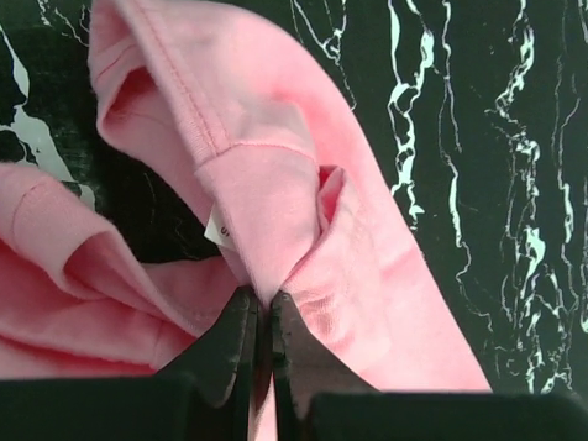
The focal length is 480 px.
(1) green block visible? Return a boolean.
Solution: False
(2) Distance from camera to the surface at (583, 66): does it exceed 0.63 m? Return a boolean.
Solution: False
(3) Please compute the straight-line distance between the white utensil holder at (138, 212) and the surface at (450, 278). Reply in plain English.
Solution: I can't find the white utensil holder in this picture.
